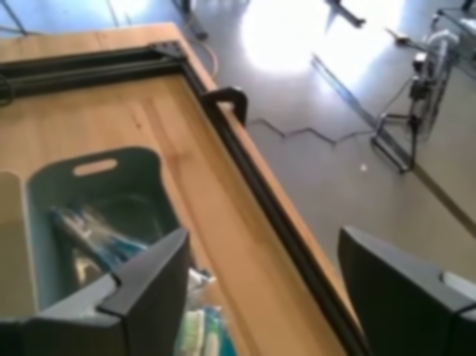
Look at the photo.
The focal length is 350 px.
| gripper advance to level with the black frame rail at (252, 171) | 37.3 cm |
